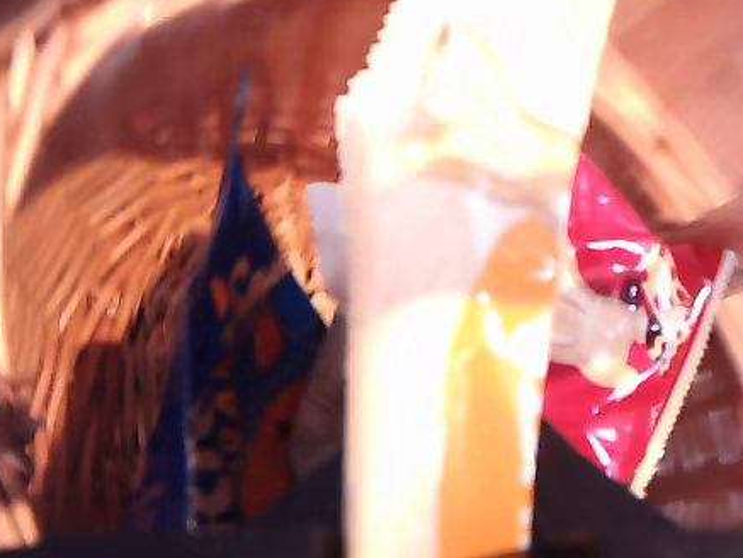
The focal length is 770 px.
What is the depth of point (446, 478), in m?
0.067
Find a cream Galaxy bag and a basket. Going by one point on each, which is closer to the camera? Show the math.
Cream Galaxy bag: pixel (463, 116), depth ≈ 7.8 cm
Basket: pixel (104, 213), depth ≈ 22.2 cm
Compare the depths: 7.8 < 22.2
Closer: cream Galaxy bag
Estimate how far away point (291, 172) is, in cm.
26.4
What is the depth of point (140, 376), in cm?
22.3
